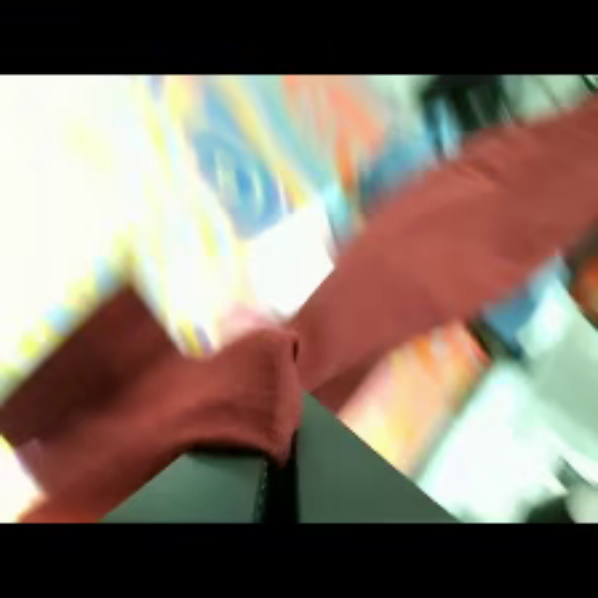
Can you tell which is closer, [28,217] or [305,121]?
[28,217]

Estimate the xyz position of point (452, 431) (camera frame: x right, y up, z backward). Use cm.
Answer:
(23.2, -16.3, -85.8)

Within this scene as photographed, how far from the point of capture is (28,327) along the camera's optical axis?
64.1 cm

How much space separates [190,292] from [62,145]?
23.9 cm

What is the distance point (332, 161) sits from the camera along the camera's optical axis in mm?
1039

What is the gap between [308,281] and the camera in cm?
86.7

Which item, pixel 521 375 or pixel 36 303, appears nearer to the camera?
pixel 36 303

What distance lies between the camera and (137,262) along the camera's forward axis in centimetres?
74.4

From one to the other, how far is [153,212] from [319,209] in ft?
0.888

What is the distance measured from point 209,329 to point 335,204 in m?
0.344

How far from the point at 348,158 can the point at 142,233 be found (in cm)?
43.5

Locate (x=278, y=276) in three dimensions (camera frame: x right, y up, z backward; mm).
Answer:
(0, 44, -845)

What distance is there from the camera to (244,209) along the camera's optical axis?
879 mm

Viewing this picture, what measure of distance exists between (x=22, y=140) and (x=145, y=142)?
160 mm

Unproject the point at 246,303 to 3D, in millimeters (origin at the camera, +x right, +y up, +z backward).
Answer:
(-39, 8, -794)

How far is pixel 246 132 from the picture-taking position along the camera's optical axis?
3.181ft

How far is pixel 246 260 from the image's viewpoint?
832 millimetres

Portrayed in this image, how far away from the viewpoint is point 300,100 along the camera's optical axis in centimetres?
108.5

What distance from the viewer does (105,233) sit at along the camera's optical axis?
74.4 cm

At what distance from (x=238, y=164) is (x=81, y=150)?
0.229 m
